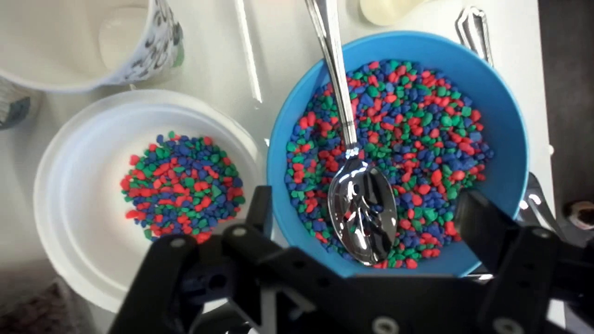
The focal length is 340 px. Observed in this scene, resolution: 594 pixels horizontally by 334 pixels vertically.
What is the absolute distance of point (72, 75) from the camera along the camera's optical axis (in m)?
0.192

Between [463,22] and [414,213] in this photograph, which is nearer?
[414,213]

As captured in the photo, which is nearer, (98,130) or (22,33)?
(22,33)

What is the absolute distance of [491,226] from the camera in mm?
131

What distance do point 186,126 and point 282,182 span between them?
0.286ft

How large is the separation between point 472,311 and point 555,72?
4.825 ft

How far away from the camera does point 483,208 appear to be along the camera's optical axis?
13.6 centimetres

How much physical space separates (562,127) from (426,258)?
4.372 feet

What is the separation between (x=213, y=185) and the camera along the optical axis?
0.887ft

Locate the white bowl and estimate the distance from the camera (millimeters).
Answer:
(51,185), 217 millimeters

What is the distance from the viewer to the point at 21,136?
0.262 metres

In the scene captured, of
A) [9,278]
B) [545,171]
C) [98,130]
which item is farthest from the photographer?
[545,171]

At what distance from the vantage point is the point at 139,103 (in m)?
0.214

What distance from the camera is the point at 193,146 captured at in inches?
10.54

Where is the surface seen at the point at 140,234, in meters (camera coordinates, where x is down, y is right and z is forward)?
(0.053, -0.129, 0.277)

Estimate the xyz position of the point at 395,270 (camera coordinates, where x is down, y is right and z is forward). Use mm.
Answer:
(76, 72, 255)

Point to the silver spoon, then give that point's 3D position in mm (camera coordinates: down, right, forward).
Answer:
(364,214), at (33, 46, 242)

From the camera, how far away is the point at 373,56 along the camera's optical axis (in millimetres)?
229

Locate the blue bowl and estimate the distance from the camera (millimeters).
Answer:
[503,125], 234 millimeters

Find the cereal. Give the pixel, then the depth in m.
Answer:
[417,116], 0.247 m
